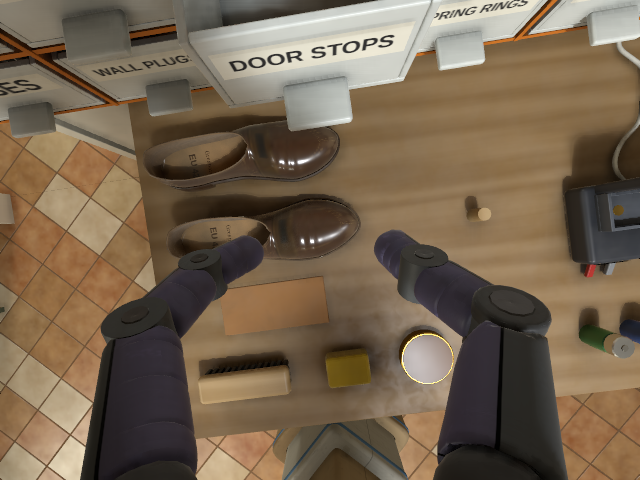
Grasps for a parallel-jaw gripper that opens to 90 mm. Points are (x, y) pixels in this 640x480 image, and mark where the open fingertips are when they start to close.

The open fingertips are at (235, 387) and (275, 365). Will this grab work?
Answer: No

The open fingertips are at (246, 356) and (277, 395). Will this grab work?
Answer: Yes

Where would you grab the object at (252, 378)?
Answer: [[243, 354], [245, 401]]

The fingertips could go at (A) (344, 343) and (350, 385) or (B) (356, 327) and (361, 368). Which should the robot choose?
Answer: A

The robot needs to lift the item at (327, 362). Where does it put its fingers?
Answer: [[342, 341], [351, 388]]

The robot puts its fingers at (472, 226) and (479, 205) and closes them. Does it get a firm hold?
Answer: Yes

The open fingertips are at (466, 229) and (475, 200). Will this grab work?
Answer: Yes

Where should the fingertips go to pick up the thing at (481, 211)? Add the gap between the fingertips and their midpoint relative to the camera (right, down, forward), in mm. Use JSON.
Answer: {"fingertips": [[473, 203], [476, 228]], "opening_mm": 41, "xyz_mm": [252, -39, 473]}

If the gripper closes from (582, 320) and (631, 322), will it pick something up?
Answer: No

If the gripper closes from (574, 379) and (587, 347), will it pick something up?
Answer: No

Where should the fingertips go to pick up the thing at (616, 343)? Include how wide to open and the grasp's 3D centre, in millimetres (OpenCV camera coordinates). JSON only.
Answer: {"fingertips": [[597, 356], [611, 324]], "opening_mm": 54, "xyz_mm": [440, 155, 450]}

